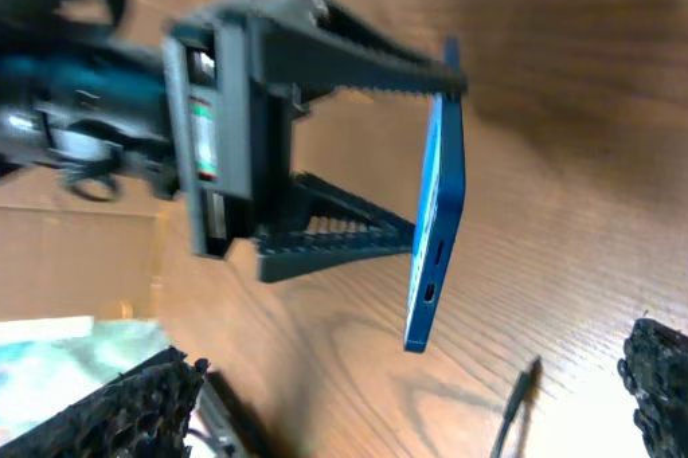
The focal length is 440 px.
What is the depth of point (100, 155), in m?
0.168
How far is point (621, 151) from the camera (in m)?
0.231
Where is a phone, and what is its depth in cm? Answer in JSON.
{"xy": [444, 168], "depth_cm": 12.3}
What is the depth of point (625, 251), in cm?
22.6
